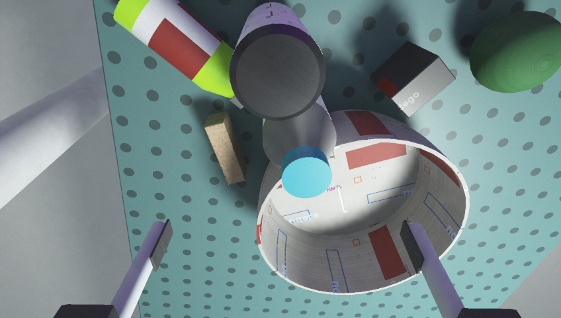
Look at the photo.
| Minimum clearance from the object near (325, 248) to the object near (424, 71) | 1.1 centimeters |
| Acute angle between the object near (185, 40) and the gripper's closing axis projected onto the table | 43° |
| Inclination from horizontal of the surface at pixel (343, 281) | 89° |
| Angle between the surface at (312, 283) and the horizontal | 90° |
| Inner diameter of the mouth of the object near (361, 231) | 20.0 centimeters |
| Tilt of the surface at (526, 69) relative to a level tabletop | 23° |
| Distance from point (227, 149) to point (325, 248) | 19.5 centimeters |
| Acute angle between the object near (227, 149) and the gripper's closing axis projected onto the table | 77° |
